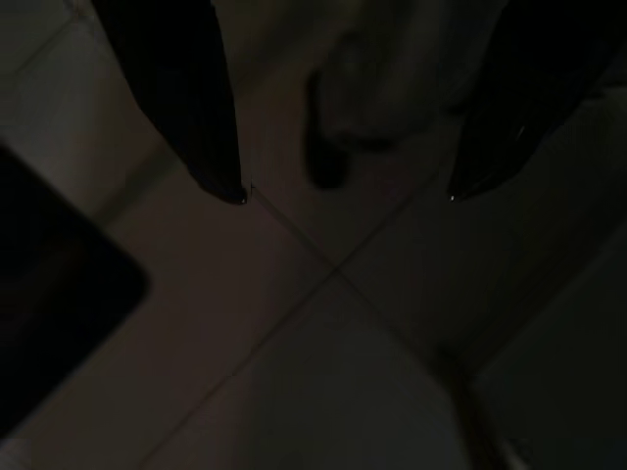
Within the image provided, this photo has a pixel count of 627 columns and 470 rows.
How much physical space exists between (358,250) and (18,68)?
61.1 cm

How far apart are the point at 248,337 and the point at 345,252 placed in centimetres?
22.7

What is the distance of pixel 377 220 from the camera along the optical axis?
0.673 meters

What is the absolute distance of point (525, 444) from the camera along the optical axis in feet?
1.678

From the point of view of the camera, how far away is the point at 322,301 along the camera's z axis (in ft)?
2.240

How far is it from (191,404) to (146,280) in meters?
0.240

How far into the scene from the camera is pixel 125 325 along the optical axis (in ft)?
2.162

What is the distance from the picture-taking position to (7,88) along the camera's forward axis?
1.941 ft

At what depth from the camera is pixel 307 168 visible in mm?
649

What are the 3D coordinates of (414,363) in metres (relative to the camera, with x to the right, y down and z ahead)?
(0.186, 0.225, 0.718)

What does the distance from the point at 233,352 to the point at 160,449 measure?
0.229 metres

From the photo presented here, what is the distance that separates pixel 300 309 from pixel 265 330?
0.231 feet

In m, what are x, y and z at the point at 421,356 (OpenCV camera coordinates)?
(0.199, 0.212, 0.718)

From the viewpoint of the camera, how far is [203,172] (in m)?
0.090

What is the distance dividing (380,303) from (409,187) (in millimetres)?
210

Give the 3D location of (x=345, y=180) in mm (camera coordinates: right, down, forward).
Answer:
(52, -106, 658)

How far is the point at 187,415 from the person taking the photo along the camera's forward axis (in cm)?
69.4

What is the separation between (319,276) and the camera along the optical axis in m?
0.676
